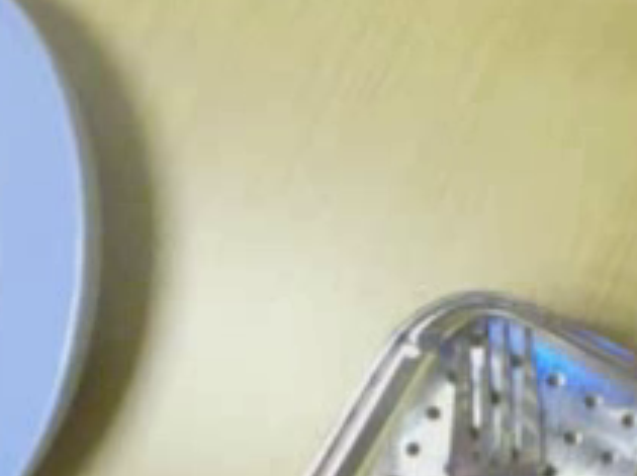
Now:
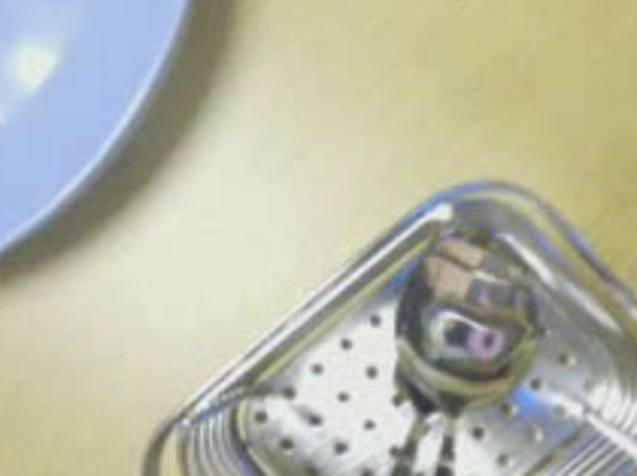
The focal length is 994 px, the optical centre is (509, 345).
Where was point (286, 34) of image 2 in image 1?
[212, 168]
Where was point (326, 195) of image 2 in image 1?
[317, 324]
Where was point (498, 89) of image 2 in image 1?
[457, 149]
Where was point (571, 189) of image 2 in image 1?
[570, 228]
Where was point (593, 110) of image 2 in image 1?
[566, 138]
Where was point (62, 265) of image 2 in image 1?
out of view
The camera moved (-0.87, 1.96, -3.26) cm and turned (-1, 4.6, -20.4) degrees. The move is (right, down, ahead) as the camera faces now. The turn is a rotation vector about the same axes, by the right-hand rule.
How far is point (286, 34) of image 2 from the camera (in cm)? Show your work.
In image 1: (212, 168)
Lens distortion: too large to triangulate
Depth ≈ 29.0 cm
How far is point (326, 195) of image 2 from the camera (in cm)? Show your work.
In image 1: (317, 324)
Lens distortion: too large to triangulate
Depth ≈ 29.4 cm
